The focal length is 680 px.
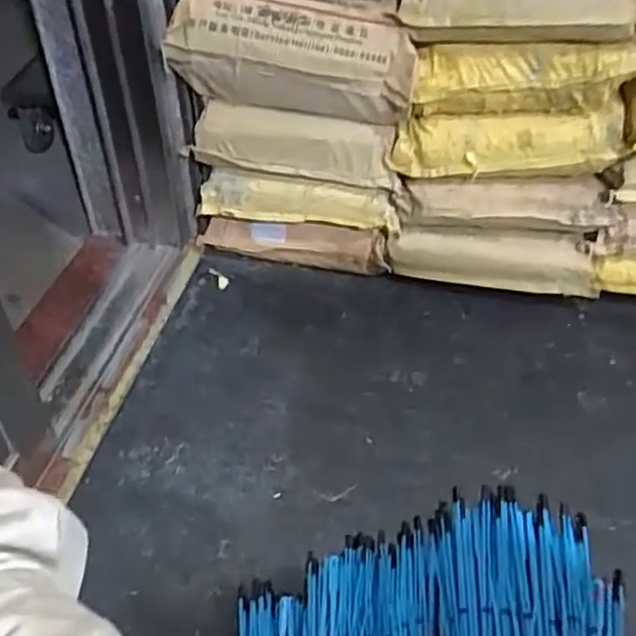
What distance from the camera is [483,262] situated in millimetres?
1393

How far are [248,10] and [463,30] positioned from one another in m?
0.375

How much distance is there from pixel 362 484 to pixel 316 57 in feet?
2.439

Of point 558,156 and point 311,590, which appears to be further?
point 558,156

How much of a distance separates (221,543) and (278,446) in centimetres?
19.8

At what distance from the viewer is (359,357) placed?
4.278 ft

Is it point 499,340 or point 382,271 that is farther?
point 382,271

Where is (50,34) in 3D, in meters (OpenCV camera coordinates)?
(-0.526, -0.559, 1.304)

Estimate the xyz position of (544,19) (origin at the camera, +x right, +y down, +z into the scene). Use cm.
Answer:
(36.8, -48.7, 112.1)

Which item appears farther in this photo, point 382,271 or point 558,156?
point 382,271

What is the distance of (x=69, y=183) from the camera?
6.243 ft

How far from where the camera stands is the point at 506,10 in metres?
1.122

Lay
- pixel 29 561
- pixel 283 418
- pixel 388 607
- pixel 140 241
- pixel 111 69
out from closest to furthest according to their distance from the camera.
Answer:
pixel 29 561 → pixel 388 607 → pixel 283 418 → pixel 111 69 → pixel 140 241

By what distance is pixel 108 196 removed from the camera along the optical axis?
1531 millimetres

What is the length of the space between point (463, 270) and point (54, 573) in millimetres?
1245

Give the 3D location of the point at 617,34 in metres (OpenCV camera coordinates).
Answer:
(0.493, -0.469, 1.141)

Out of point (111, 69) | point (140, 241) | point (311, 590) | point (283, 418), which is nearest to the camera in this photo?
point (311, 590)

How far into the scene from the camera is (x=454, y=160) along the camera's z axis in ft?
4.234

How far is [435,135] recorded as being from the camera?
128.5 centimetres

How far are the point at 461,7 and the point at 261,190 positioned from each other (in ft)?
1.647

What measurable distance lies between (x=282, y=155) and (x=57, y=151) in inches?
35.44

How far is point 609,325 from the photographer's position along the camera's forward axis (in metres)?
1.353

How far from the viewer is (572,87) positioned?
1186 mm
